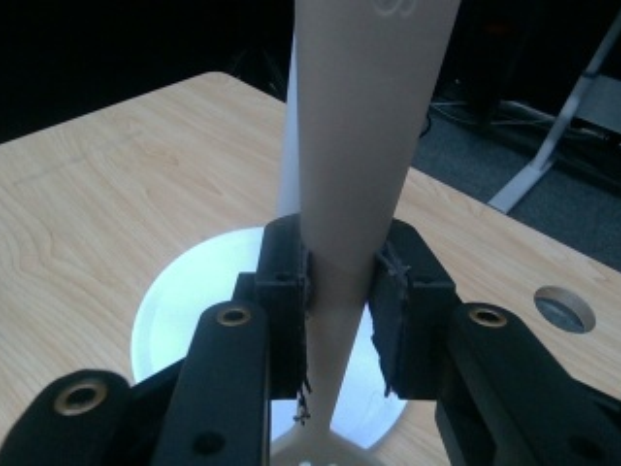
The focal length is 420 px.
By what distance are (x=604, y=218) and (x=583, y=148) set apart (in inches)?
17.40

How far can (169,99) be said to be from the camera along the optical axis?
560mm

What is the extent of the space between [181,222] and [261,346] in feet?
1.153

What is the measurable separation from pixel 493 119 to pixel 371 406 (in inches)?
67.84

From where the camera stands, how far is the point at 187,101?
562 millimetres

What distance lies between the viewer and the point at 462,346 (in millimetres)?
69

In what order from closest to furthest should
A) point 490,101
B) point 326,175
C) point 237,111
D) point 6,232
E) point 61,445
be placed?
point 61,445 < point 326,175 < point 6,232 < point 237,111 < point 490,101

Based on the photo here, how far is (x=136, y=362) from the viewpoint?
0.280 meters

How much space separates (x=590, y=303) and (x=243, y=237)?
1.017 ft

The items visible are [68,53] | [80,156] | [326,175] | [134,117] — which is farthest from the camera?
[68,53]

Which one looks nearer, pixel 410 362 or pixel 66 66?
pixel 410 362

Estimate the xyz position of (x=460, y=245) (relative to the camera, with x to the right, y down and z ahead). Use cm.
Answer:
(14.5, 1.2, 41.3)

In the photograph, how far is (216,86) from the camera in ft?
1.967

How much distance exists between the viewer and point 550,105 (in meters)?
1.735

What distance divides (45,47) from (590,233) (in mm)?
1629

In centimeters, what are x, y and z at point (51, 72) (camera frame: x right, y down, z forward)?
(-67.5, -41.7, 106.2)

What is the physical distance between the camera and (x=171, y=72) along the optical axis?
1308mm

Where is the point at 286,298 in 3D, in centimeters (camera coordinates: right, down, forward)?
(-0.4, 1.2, 7.6)

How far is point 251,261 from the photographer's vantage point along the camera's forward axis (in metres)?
0.358

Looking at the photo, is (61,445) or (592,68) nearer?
(61,445)

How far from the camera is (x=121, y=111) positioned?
1.732 feet

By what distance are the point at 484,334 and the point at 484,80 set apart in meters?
1.840

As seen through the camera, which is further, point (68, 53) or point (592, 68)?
point (592, 68)
